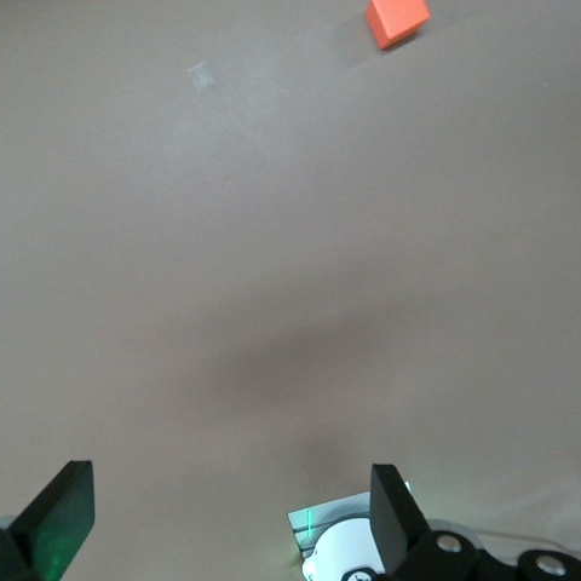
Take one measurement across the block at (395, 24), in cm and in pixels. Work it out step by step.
Physical size ≈ 5.9 cm
Opposite edges: (369, 24), (421, 24)
Size in pixels = 421 - 369 = 52 px
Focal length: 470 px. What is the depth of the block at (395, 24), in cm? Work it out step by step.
Depth = focal length * physical size / size in pixels = 470 * 5.9 / 52 = 53.3 cm
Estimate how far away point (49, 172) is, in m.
0.612
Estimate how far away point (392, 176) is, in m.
0.605
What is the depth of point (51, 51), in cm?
57.5
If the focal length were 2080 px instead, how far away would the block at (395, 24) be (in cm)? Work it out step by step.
Depth = focal length * physical size / size in pixels = 2080 * 5.9 / 52 = 236.0 cm
